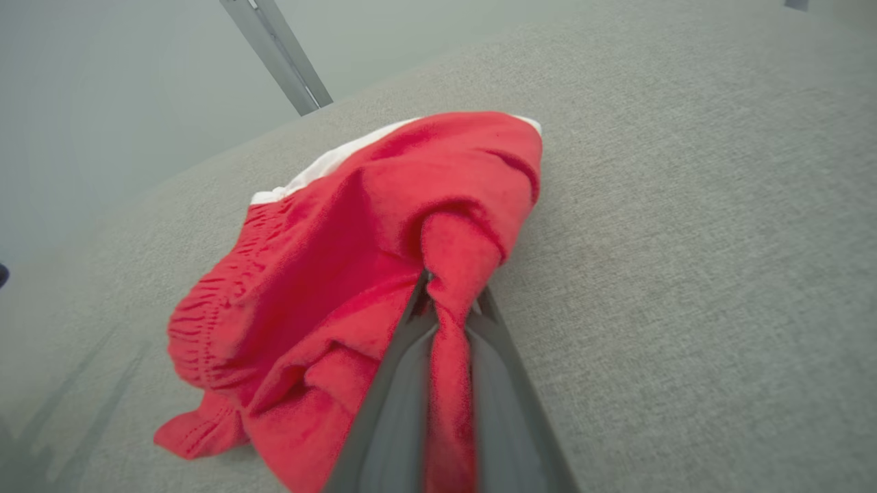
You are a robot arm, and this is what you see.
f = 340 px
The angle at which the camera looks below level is 47 deg.
